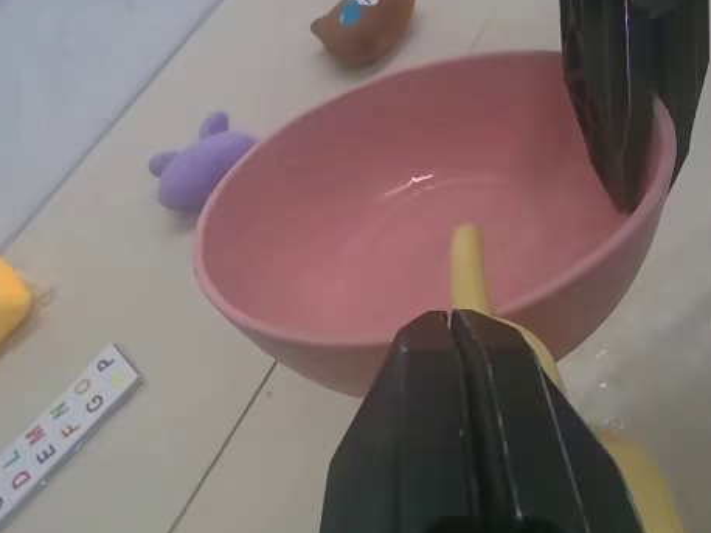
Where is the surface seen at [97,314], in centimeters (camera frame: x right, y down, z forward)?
(-21.7, 4.1, 53.2)

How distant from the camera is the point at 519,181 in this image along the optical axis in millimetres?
209

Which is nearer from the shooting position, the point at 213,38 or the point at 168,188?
the point at 168,188

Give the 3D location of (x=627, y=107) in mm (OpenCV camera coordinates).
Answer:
(64, -37, 140)

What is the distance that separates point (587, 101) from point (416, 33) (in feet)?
1.439

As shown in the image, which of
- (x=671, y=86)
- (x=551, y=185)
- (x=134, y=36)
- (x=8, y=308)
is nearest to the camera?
(x=671, y=86)

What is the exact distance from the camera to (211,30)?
753mm

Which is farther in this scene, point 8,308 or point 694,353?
point 8,308

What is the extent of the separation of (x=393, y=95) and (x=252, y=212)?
2.64 inches

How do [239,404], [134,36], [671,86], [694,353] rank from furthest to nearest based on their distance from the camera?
[134,36], [239,404], [694,353], [671,86]

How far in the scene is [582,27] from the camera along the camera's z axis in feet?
0.470

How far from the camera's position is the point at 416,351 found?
7.3cm

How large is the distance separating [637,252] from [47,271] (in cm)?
59.4

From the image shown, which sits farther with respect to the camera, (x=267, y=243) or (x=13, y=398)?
(x=13, y=398)

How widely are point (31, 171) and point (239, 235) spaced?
1.839 ft

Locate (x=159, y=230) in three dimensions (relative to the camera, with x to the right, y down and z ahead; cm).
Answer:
(-17.4, -3.1, 56.4)

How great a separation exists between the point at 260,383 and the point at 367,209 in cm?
21.7

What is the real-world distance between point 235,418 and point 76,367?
17.7cm

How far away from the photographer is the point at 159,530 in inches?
14.89

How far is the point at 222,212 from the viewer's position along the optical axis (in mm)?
198

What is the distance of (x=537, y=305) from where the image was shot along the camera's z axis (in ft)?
0.391

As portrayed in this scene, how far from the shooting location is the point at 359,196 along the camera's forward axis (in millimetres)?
229

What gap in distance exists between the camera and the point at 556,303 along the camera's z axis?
121 millimetres
